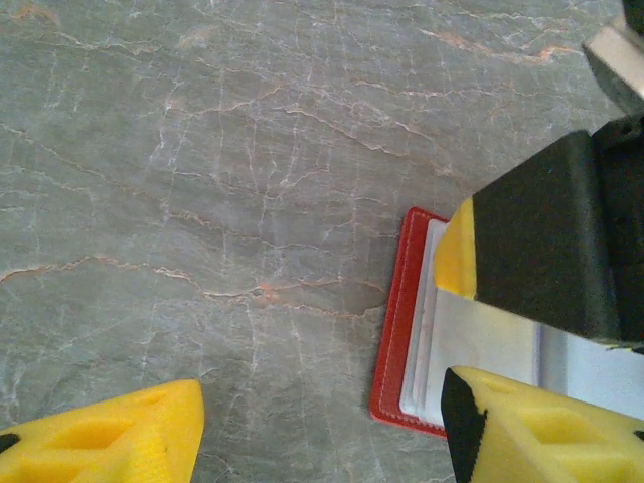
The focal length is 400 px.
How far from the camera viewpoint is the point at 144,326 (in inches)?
6.39

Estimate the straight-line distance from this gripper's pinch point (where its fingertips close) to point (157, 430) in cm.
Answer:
3.8

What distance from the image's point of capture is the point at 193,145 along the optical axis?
19.3 centimetres

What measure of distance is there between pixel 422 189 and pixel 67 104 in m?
0.181

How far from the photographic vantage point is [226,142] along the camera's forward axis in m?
0.198

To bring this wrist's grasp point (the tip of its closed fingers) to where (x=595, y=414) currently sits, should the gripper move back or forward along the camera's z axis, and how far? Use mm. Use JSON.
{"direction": "back", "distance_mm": 26}

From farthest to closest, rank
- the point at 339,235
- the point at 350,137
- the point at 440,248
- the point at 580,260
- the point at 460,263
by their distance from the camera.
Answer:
the point at 350,137
the point at 339,235
the point at 440,248
the point at 460,263
the point at 580,260

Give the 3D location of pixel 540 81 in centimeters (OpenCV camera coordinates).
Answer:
(15.4, -11.1, 27.0)

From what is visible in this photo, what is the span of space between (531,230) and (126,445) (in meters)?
0.113

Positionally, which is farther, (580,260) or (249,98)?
(249,98)

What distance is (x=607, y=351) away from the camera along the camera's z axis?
202 mm

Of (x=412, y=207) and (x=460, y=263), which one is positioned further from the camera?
(x=412, y=207)

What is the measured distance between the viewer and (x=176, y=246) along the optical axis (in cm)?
17.6

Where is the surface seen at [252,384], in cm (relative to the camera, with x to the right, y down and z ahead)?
(-2.7, 6.0, 16.5)

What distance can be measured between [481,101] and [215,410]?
0.233 metres

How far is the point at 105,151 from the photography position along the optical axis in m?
0.181

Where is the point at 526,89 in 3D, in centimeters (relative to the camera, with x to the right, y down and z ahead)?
(14.1, -10.3, 26.4)

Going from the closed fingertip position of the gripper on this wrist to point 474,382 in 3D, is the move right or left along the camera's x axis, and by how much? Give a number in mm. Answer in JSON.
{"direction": "right", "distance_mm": 31}

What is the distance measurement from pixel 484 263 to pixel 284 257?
0.091 meters

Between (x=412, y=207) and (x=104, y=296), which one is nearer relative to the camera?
(x=104, y=296)

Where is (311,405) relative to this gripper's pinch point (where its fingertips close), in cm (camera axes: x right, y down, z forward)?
(-0.4, 3.5, 7.5)

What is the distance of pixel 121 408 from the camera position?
0.075 meters

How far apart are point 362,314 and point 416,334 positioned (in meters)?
0.026

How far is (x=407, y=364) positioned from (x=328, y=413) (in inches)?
1.58

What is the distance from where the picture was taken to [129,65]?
0.198 m

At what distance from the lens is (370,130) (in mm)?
222

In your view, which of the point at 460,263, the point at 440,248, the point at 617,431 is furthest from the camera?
the point at 440,248
